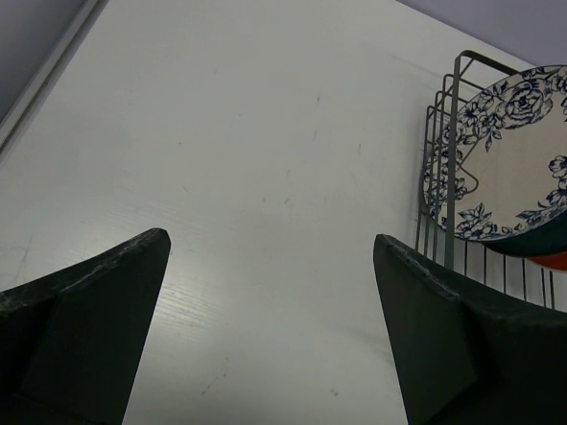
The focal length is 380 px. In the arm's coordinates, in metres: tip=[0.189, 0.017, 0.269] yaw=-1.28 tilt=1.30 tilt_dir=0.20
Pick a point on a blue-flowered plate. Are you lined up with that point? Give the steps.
Blue-flowered plate: pixel (524, 131)
Where the gripper would land if lowered straight down: (202, 310)
Offset right in the image ≈ 0.323 m
Offset up in the image ≈ 0.190 m
Image right, in the arm's axes = (cos(yaw), sin(yaw)) = (cos(-1.28), sin(-1.28)) = (0.287, -0.958)
Image up, in the arm's axes = (-sin(yaw), cos(yaw)) = (0.958, 0.287)
Move = offset right · image right + offset up · image up = 0.323 · (0.287, -0.958) + 0.190 · (0.958, 0.287) = (0.275, -0.255) m
Target = tip + move = (0.189, 0.017) + (0.275, -0.255) = (0.464, -0.238) m
Distance to move = √(0.275² + (-0.255)²) = 0.375 m
Lined up (within 0.02 m)? 0.375 ≥ 0.02, so no
